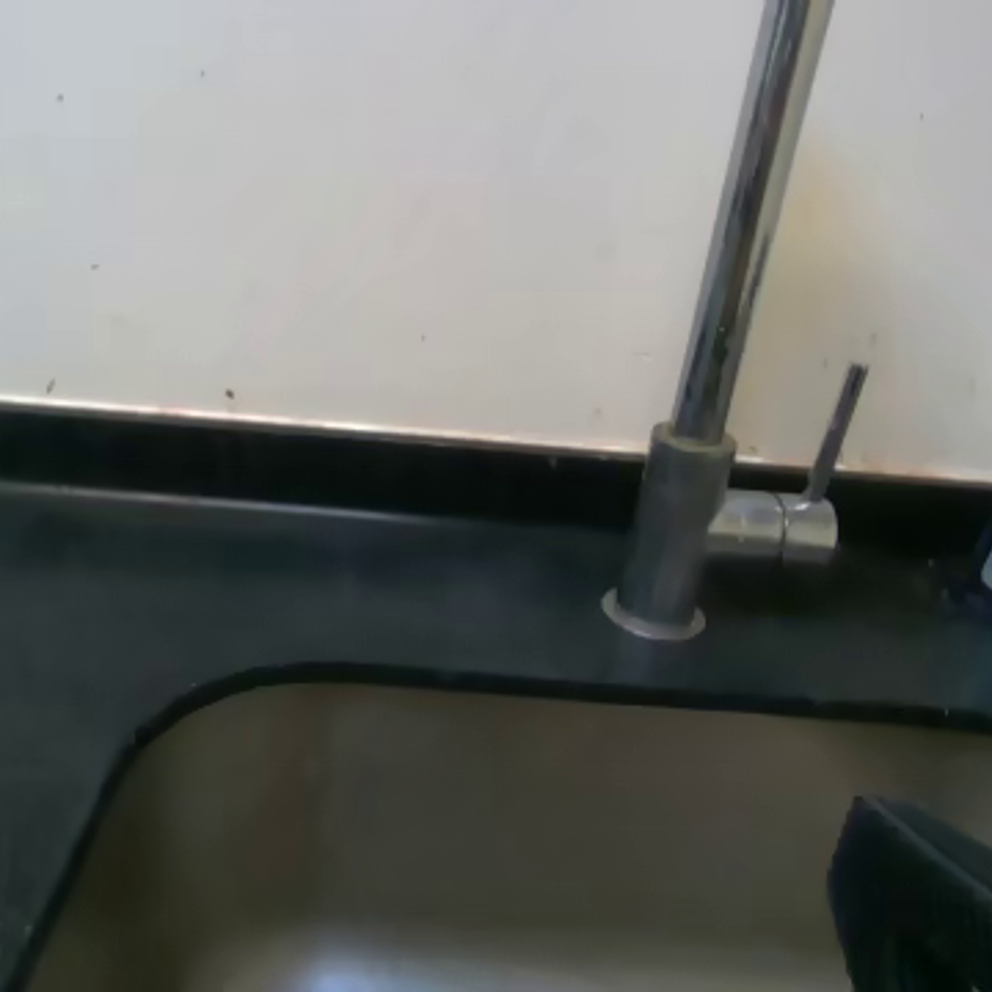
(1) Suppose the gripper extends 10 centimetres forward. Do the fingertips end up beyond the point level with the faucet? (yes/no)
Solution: no
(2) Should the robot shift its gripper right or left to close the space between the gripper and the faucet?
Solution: right
